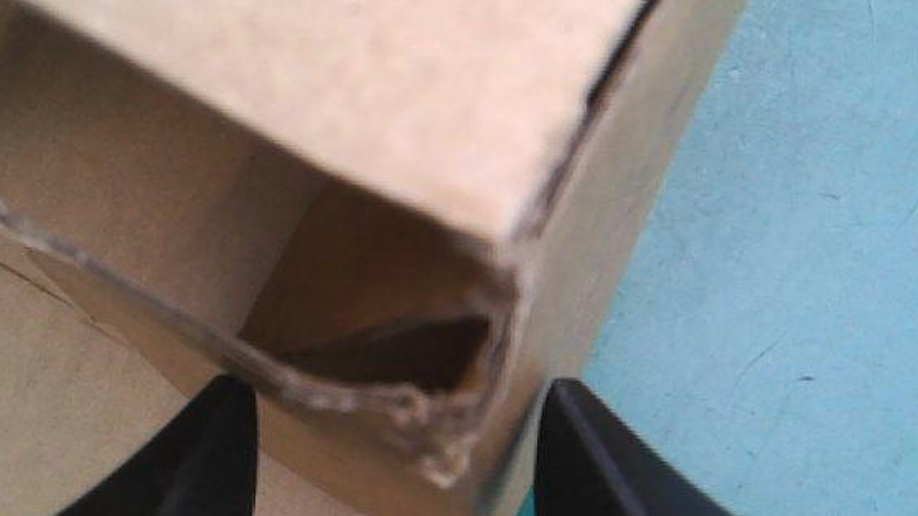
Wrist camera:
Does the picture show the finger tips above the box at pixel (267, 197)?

no

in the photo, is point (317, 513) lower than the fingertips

yes

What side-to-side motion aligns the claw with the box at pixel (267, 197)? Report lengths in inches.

left 1.7

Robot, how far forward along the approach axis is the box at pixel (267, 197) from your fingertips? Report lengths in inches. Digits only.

6.2

